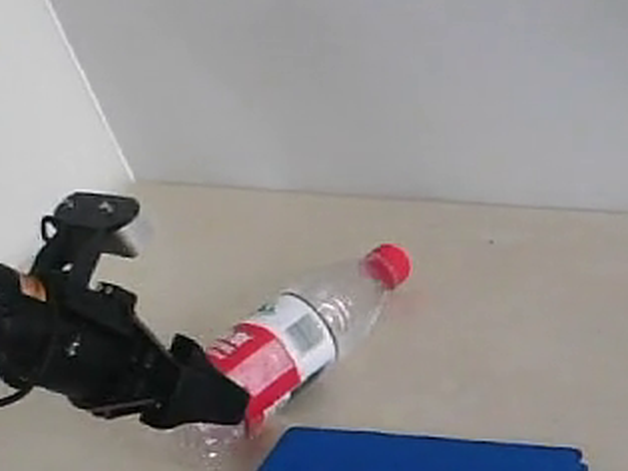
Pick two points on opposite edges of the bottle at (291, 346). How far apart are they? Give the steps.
True size ≈ 6.3 cm
Edge pixels: (259, 309), (318, 377)
Apparent size = sqrt((318 - 259)^2 + (377 - 309)^2) = 90 px
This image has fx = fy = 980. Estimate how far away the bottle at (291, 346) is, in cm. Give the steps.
Depth = focal length * true size / apparent size = 980 * 6.3 / 90 = 68.6 cm
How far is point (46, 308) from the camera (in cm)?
52.7
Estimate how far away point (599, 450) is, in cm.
54.5
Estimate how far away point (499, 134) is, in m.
0.749
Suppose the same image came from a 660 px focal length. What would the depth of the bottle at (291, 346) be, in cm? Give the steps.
Depth = focal length * true size / apparent size = 660 * 6.3 / 90 = 46.2 cm
